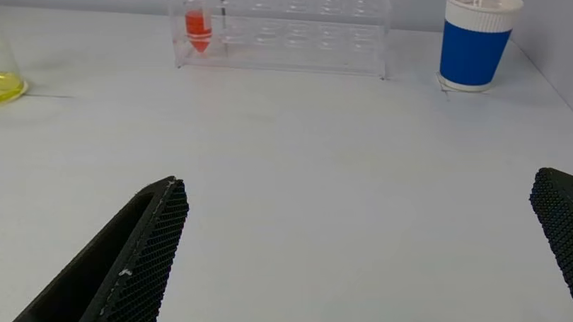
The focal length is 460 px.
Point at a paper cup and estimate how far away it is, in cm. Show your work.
Location: (479, 25)
Endpoints: (476, 91), (484, 7)
Size in pixels = sqrt((484 - 476)^2 + (91 - 7)^2) = 84 px
True size: about 8.9 cm
Distance = focal length * true size / size in pixels = 460 * 8.9 / 84 = 48.7 cm
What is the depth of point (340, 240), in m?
0.31
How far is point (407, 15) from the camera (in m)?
0.66
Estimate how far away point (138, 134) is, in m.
0.40
